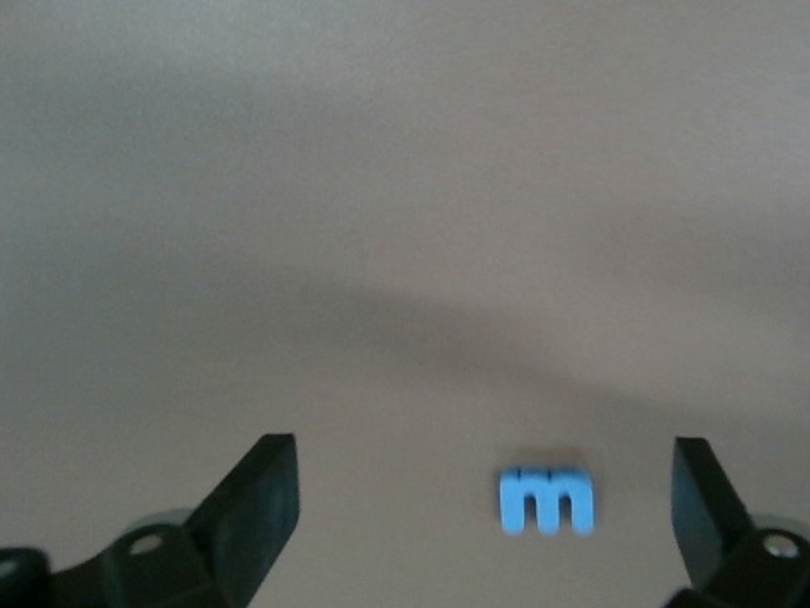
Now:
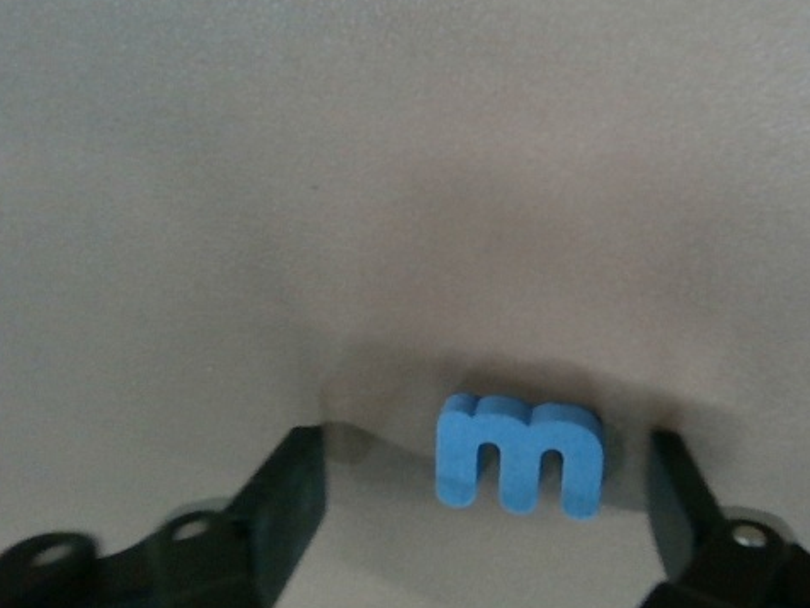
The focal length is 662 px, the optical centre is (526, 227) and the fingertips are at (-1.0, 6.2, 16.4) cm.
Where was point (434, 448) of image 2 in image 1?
[497, 500]
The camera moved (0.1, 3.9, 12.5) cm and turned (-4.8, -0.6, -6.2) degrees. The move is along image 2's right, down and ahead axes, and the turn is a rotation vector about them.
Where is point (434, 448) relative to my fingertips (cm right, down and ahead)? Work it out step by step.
In image 1: (497, 500)
Lens distortion: small
Corrected for the turn = (497, 500) rotated by (4.8, 0.6, 6.2) degrees = (479, 433)
Parallax in x = 479 - 434 = 45 px
Pixels from centre = 479 - 526 = -47 px
Depth = (focal length × move right - pixels from centre × move ahead) / parallax = (662 × 0.1 - (-47) × 12.5) / 45 = (66.2 - (-587.5)) / 45 = 653.7 / 45 = 14.5 cm
Right of the camera = (x - centre x) × depth / focal length = (434 - 526) × 14.5 / 662 = -2.0 cm
Down from the camera = (y - centre y) × depth / focal length = (448 - 227) × 14.5 / 662 = 4.8 cm
Offset = (right, down, depth) - fingertips = (-2.0, 4.8, 14.5) - (-1.0, 6.2, 16.4) = (-1.0, -1.4, -1.9) cm
Between the fingers? maybe
